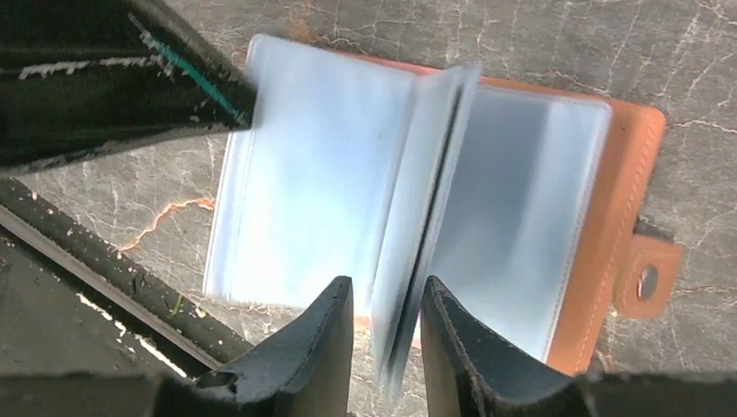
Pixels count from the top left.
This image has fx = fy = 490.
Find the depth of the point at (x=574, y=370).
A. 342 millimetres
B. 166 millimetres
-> B
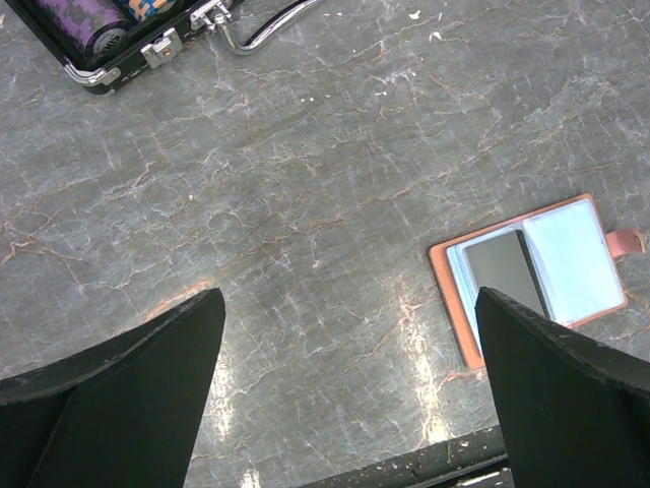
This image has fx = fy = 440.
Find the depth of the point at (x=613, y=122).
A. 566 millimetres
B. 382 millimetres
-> B
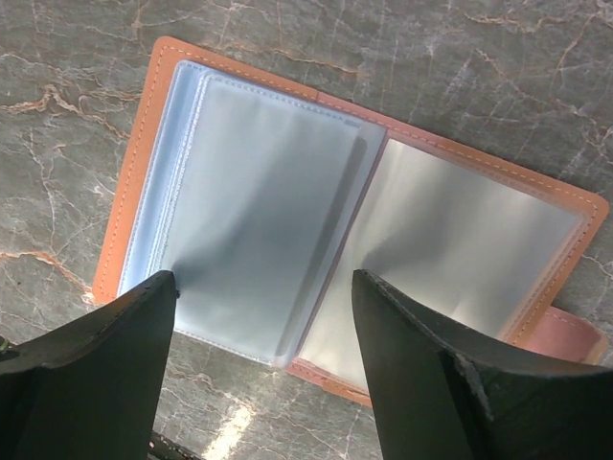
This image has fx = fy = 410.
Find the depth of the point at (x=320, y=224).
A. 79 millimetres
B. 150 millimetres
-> B
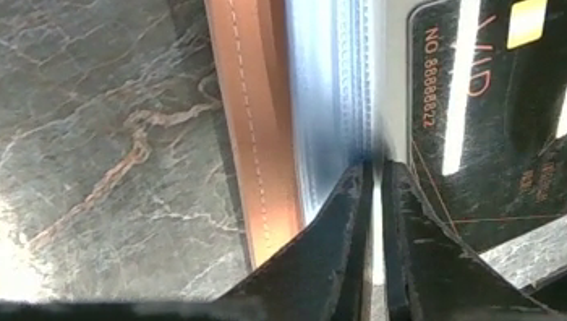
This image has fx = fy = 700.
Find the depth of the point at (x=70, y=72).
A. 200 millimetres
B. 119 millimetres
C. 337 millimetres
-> B
